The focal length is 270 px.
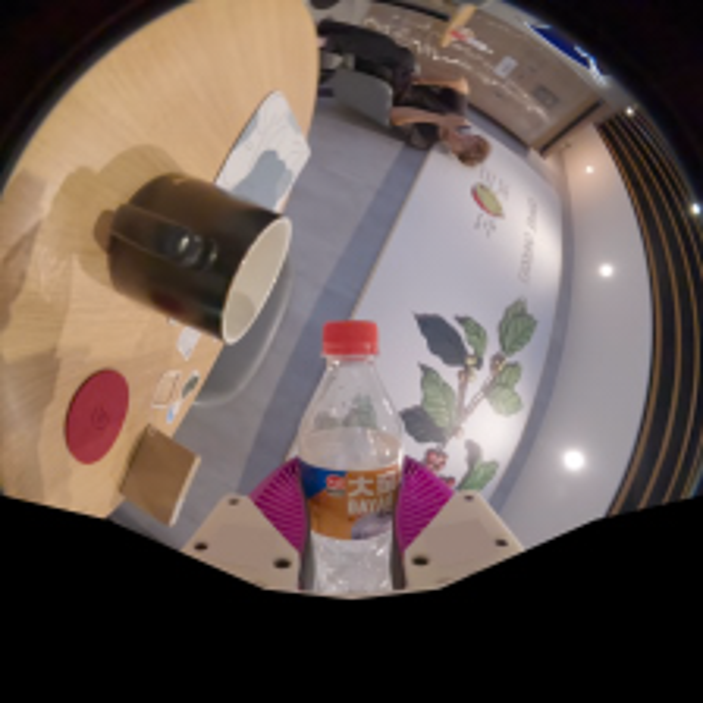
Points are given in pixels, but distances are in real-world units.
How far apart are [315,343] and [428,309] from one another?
22.31 inches

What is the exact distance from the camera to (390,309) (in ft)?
4.140

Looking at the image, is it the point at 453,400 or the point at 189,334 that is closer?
the point at 189,334

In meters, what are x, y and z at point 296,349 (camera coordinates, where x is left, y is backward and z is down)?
(0.249, -1.230, -0.002)

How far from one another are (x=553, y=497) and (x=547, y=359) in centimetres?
91.0

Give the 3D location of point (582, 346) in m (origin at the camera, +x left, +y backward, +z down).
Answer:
(-1.629, -1.414, -0.025)

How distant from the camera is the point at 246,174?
219 mm

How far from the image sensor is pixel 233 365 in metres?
0.986

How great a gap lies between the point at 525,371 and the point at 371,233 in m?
1.179

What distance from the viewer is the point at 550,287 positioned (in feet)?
4.880

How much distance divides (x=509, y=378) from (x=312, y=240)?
129.7cm

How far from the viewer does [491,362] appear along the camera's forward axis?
1343 millimetres

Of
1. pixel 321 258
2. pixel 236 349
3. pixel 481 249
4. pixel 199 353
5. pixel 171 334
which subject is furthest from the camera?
pixel 481 249

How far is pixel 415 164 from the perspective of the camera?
1387 mm

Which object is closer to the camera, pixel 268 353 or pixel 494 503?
pixel 268 353

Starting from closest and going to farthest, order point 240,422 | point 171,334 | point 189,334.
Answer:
point 171,334 < point 189,334 < point 240,422

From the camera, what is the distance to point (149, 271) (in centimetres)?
11.2

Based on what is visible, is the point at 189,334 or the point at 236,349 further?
the point at 236,349

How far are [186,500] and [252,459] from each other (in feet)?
1.719

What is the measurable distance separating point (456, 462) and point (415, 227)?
4.121 feet

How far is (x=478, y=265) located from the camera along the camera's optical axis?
137.1 centimetres

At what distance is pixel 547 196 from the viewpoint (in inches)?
63.12

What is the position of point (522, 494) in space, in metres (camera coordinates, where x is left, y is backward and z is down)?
(-1.102, -1.323, 0.928)
